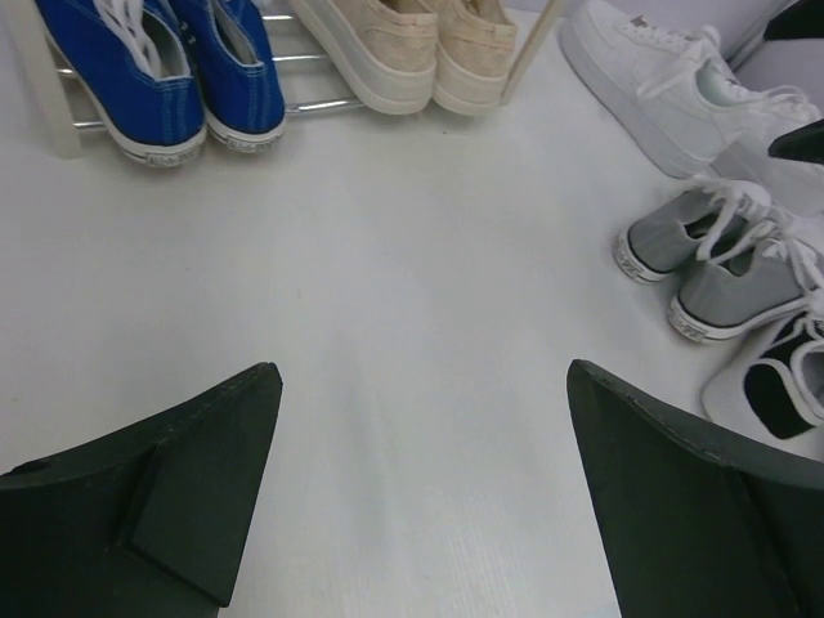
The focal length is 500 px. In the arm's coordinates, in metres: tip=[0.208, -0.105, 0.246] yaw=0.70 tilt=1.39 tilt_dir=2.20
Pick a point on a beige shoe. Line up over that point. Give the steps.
Beige shoe: pixel (477, 45)
Spot straight below the gripper: (309, 495)
Gap right in the image ≈ 0.094 m
Gap up in the image ≈ 0.381 m
Image right, in the arm's axes = (cos(yaw), sin(yaw)) = (cos(0.70), sin(0.70)) = (0.765, 0.644)
Image up, in the arm's axes = (-sin(yaw), cos(yaw)) = (-0.644, 0.765)
Move = gap right × image right + gap up × image up = 0.094 × (0.765, 0.644) + 0.381 × (-0.644, 0.765) = (-0.173, 0.352) m
Goal = tip + move = (0.208, -0.105) + (-0.173, 0.352) = (0.035, 0.247) m
Length of the move = √((-0.173)² + 0.352²) = 0.392 m
Lined up to begin with (within 0.02 m)? 0.392 ≥ 0.02, so no
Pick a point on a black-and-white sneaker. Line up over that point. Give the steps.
Black-and-white sneaker: pixel (765, 398)
Spot straight below the gripper: (309, 495)
Gap right in the image ≈ 0.376 m
Gap up in the image ≈ 0.090 m
Image right, in the arm's axes = (cos(yaw), sin(yaw)) = (cos(0.70), sin(0.70)) = (0.765, 0.644)
Image up, in the arm's axes = (-sin(yaw), cos(yaw)) = (-0.644, 0.765)
Move = gap right × image right + gap up × image up = 0.376 × (0.765, 0.644) + 0.090 × (-0.644, 0.765) = (0.230, 0.311) m
Goal = tip + move = (0.208, -0.105) + (0.230, 0.311) = (0.438, 0.206) m
Length of the move = √(0.230² + 0.311²) = 0.387 m
Lined up to begin with (within 0.02 m)? 0.387 ≥ 0.02, so no
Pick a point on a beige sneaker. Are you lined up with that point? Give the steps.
Beige sneaker: pixel (379, 44)
Spot straight below the gripper: (309, 495)
Gap right in the image ≈ 0.006 m
Gap up in the image ≈ 0.356 m
Image right, in the arm's axes = (cos(yaw), sin(yaw)) = (cos(0.70), sin(0.70)) = (0.765, 0.644)
Image up, in the arm's axes = (-sin(yaw), cos(yaw)) = (-0.644, 0.765)
Move = gap right × image right + gap up × image up = 0.006 × (0.765, 0.644) + 0.356 × (-0.644, 0.765) = (-0.225, 0.276) m
Goal = tip + move = (0.208, -0.105) + (-0.225, 0.276) = (-0.017, 0.171) m
Length of the move = √((-0.225)² + 0.276²) = 0.356 m
Lined up (within 0.02 m)? 0.356 ≥ 0.02, so no
